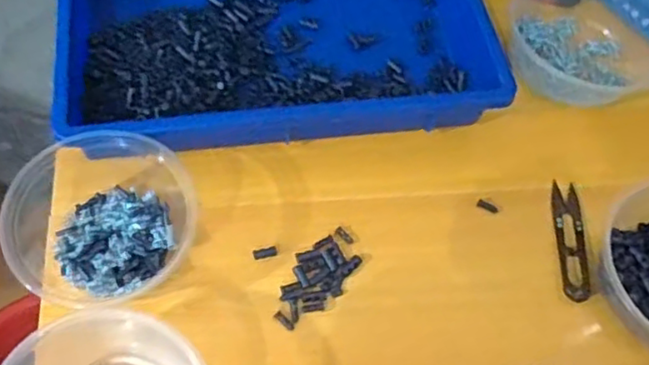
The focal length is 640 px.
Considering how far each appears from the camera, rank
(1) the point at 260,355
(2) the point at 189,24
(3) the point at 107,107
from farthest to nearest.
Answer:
(2) the point at 189,24 > (3) the point at 107,107 > (1) the point at 260,355

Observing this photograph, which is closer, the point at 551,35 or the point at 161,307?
the point at 161,307

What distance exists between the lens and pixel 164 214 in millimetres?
494

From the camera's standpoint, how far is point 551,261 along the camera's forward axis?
522 mm

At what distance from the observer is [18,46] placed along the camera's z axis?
0.705m

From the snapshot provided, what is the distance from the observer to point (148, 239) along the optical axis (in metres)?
0.481

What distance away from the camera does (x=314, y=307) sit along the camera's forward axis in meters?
0.482

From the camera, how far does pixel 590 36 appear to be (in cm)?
62.7

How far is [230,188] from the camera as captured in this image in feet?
1.701

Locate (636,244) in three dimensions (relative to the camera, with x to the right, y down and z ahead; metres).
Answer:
(0.231, 0.046, 0.510)

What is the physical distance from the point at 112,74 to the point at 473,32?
31.0 cm

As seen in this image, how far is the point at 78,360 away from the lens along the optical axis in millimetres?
440

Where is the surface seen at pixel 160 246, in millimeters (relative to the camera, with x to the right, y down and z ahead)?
(-125, 49, 479)

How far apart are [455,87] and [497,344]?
227 millimetres

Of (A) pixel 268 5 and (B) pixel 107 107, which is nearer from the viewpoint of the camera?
(B) pixel 107 107

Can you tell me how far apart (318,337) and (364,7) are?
31.8cm

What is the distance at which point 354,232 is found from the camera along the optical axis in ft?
1.698

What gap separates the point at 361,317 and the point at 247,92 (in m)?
0.214

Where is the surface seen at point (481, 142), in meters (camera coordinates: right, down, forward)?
(0.133, -0.035, 0.572)

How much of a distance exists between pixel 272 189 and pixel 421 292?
0.141 meters

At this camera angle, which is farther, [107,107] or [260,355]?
[107,107]

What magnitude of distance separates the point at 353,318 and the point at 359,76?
0.212 metres

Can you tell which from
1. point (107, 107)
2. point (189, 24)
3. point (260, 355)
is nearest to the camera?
point (260, 355)
